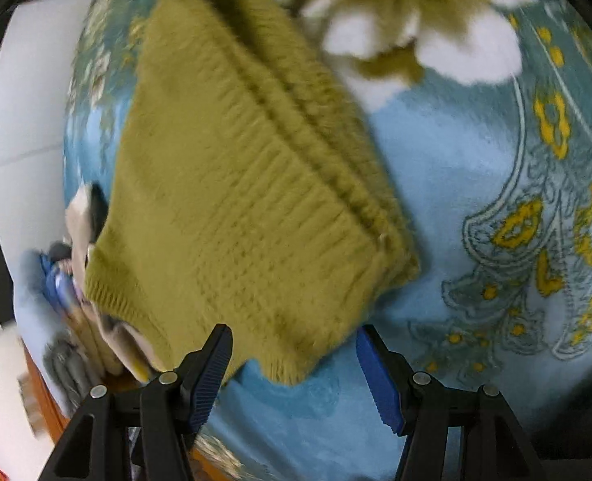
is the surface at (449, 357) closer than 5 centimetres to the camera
no
